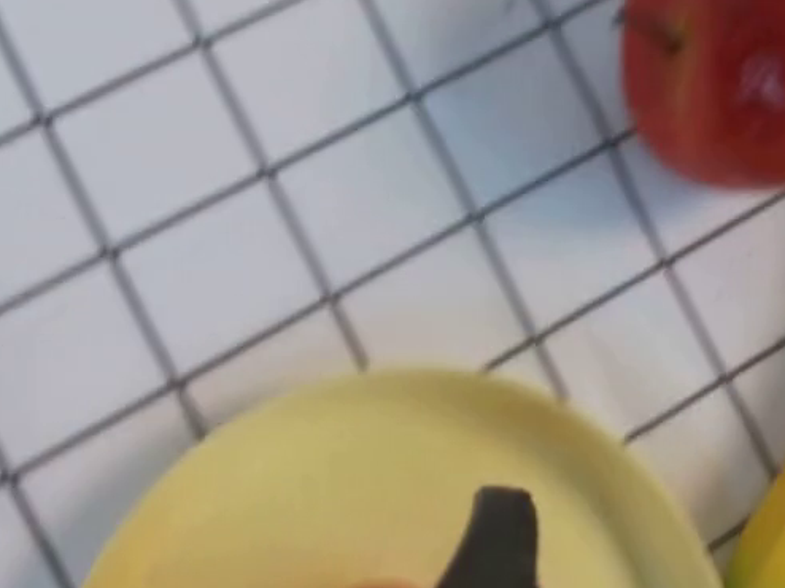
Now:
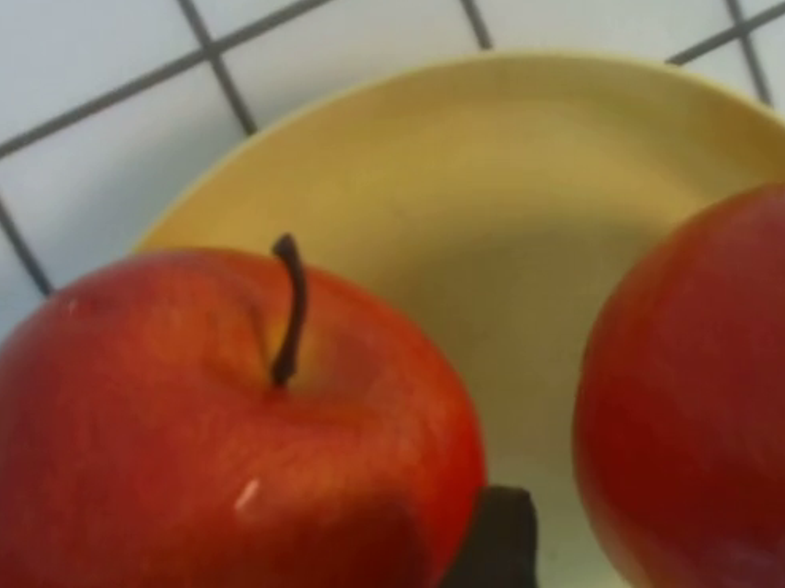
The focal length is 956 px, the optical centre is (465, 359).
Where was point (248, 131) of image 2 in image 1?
[201, 433]
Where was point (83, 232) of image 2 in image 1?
[84, 513]
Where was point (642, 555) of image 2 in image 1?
out of view
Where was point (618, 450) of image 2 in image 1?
hidden
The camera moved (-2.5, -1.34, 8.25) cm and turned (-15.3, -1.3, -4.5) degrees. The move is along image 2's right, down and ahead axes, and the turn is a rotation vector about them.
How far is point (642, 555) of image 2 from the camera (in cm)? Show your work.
Match in image 1: out of view, so can't triangulate
Depth ≈ 12.9 cm
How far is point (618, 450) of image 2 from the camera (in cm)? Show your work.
Match in image 1: hidden, so can't triangulate
Depth ≈ 12.8 cm
